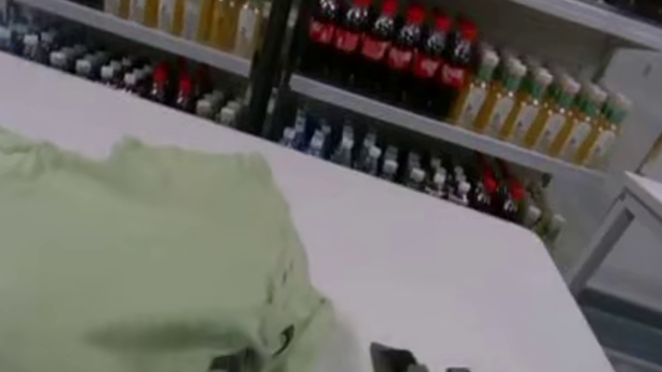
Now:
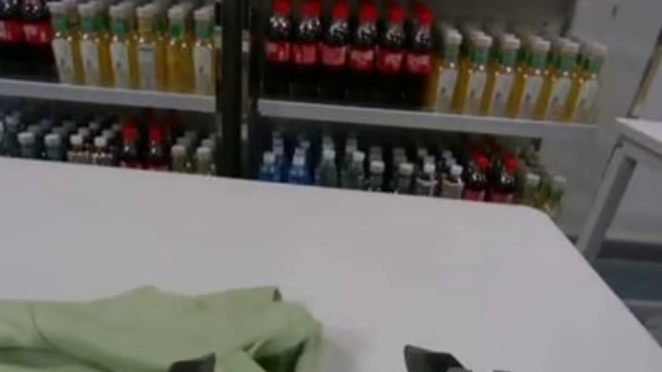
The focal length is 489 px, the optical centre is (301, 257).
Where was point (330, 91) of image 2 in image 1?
[362, 83]
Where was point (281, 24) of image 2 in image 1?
[330, 6]
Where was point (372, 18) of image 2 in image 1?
[418, 22]
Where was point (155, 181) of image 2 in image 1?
[179, 122]
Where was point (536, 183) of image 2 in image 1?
[536, 216]
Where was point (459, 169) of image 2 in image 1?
[467, 187]
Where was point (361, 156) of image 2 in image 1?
[377, 152]
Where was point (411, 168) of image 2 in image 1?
[422, 175]
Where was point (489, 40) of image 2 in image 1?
[523, 70]
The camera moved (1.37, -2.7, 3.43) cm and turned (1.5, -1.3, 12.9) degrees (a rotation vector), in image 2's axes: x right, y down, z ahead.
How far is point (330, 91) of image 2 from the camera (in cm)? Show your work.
Match in image 1: (362, 83)
Lens distortion: small
With the camera's turn undone = (362, 83) rotated by (-1.5, 1.3, -12.9) degrees = (334, 86)
Disparity in y = 86 − 91 = -5 px, too small to triangulate
Estimated depth ≈ 127.4 cm
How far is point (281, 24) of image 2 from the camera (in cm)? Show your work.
Match in image 1: (330, 6)
Lens distortion: small
With the camera's turn undone = (330, 6) rotated by (-1.5, 1.3, -12.9) degrees = (286, 20)
Disparity in x = 286 − 281 = 5 px, too small to triangulate
Estimated depth ≈ 119.3 cm
